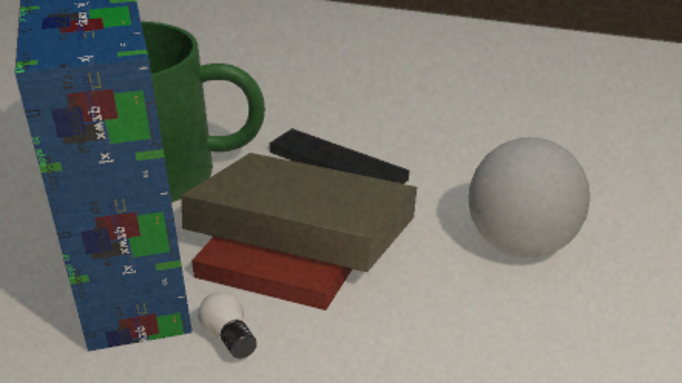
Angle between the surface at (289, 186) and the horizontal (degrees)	11
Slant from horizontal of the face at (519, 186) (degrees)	49
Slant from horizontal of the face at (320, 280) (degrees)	0
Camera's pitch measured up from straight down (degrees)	58
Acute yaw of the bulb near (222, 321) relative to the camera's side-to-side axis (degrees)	61
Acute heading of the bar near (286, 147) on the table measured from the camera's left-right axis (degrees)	36
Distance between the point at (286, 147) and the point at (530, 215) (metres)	0.193
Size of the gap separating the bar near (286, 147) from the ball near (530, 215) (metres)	0.063
